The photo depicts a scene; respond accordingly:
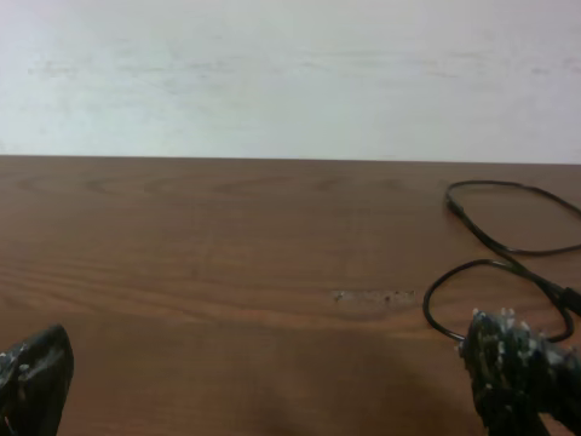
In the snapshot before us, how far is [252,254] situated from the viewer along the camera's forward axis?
410mm

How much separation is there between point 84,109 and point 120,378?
1.575 feet

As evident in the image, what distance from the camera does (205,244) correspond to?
0.43 meters

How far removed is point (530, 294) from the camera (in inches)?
14.34

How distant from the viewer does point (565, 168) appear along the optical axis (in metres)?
0.59

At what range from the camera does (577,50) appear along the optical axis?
53.4 cm

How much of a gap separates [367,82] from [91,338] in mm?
470

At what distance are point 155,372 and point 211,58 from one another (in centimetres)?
43.6

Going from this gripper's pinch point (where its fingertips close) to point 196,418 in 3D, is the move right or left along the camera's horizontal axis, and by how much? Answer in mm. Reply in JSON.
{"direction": "left", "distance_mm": 54}

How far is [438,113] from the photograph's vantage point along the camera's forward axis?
579 mm

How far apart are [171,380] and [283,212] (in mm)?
252

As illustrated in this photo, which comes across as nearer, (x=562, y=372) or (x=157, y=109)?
(x=562, y=372)

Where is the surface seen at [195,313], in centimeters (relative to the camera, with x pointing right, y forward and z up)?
(-8.4, 33.8, -8.3)

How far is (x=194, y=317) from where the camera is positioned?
33.2 centimetres

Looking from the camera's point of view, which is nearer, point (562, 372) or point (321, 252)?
point (562, 372)

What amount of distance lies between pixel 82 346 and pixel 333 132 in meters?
0.44

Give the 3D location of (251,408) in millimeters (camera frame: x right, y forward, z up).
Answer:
(-27, 263, -129)

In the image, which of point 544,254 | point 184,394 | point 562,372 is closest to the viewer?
point 562,372

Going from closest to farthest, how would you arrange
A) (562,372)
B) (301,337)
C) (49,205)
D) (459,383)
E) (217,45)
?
1. (562,372)
2. (459,383)
3. (301,337)
4. (49,205)
5. (217,45)

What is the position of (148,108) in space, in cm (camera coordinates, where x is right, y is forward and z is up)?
(-22.2, 59.4, 17.1)

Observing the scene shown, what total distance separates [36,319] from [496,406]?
0.36 metres

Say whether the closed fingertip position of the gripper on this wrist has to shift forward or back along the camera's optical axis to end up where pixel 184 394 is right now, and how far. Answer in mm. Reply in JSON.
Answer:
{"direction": "forward", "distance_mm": 176}

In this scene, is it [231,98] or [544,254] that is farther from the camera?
[231,98]

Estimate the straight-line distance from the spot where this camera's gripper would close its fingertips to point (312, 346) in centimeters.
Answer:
22.6

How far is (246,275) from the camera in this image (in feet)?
1.25

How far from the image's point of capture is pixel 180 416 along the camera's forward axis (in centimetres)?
25.7

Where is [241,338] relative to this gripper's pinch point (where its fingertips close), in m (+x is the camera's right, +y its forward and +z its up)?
(-0.032, 0.221, -0.063)
